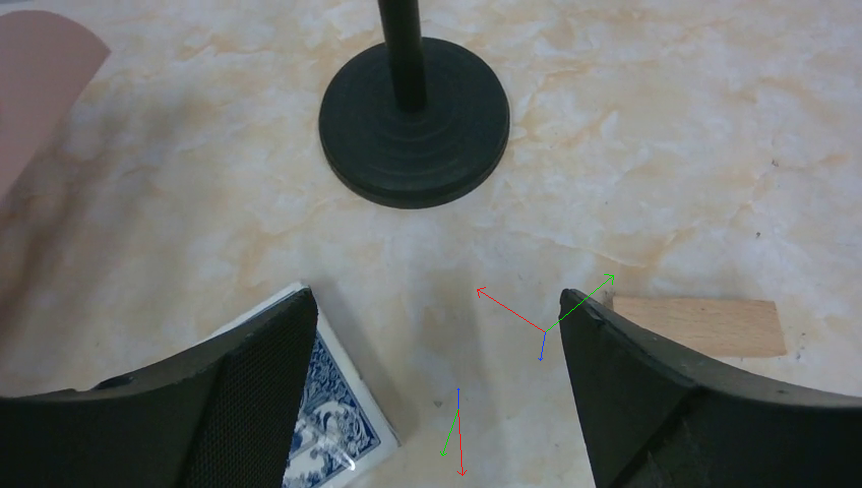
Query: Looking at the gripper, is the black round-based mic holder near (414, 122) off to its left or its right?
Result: left
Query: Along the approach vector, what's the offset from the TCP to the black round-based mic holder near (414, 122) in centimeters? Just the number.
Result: 12.4
